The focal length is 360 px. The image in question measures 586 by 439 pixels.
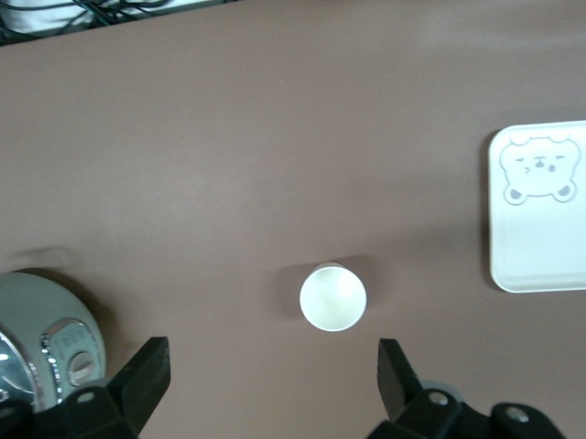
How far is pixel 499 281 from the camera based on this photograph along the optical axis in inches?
18.73

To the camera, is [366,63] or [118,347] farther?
[118,347]

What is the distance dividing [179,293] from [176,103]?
0.267 metres

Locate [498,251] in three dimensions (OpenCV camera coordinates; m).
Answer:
(0.274, 0.037, 0.476)

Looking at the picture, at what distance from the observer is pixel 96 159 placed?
1.645ft

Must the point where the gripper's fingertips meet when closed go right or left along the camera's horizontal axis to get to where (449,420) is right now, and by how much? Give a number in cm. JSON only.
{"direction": "right", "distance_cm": 5.3}

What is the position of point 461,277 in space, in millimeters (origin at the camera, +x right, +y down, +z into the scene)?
(227, 75, 486)

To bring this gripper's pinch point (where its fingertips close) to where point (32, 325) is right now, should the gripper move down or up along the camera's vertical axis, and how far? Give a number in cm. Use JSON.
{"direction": "down", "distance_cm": 5.7}

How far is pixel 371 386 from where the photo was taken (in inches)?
19.98

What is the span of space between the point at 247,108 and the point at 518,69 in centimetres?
35.9

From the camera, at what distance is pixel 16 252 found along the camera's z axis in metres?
0.521

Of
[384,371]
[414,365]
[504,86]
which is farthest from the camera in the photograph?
[414,365]

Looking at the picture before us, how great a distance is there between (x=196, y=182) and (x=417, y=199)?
0.305m

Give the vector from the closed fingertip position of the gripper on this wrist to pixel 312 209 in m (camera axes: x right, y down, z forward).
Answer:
(0.033, -0.081, 0.326)

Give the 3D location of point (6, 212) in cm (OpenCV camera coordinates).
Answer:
(-42.4, -1.6, 51.6)

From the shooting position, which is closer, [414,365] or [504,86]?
[504,86]

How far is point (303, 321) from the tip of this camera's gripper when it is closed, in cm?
35.0

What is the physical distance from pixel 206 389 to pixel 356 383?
0.221 metres

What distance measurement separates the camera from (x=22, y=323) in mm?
406

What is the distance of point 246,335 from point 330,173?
26.0cm

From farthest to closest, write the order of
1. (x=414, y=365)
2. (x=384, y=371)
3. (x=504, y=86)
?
(x=414, y=365)
(x=504, y=86)
(x=384, y=371)

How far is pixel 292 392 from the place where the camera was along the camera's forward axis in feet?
1.692

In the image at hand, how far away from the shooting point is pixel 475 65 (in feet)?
1.511

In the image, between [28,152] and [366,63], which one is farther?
[28,152]

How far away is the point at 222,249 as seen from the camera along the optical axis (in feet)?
1.649

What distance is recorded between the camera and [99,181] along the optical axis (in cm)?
50.4

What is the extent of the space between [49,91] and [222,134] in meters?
0.254
